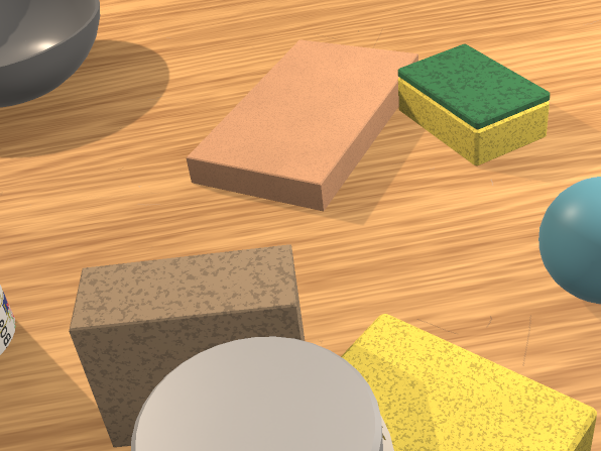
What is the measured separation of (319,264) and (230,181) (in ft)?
0.321

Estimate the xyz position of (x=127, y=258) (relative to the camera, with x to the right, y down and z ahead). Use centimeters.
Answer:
(-10.7, 2.1, 52.6)

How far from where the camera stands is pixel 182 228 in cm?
54.4

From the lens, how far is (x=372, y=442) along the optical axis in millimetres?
267

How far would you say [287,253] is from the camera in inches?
15.21

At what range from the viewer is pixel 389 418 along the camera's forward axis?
1.199 feet

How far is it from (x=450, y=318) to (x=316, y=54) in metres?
0.278

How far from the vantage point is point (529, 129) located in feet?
1.860

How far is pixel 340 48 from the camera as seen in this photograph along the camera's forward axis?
2.178 ft

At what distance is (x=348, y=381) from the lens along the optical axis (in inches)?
11.27

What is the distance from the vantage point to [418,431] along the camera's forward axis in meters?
0.359

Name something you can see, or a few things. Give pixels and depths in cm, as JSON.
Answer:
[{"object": "bowl", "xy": [0, 39], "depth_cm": 76.1}, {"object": "sponge", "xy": [468, 413], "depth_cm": 36.4}]

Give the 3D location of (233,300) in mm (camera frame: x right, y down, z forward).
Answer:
(-29, 32, 366)
